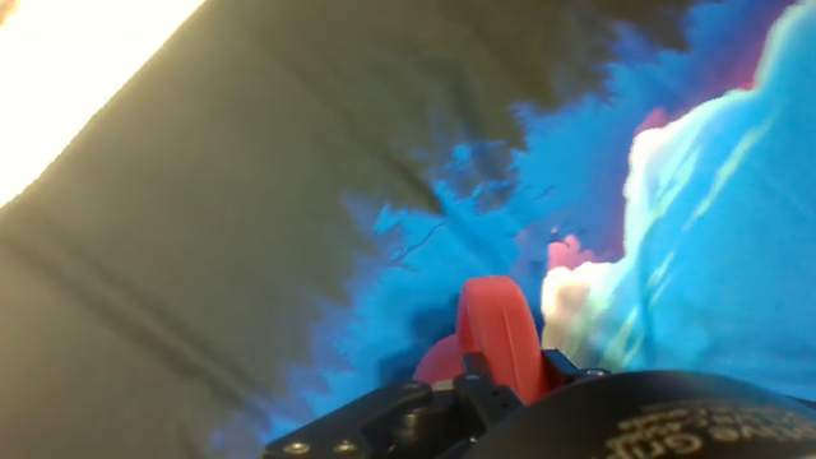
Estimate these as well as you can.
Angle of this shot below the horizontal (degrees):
79
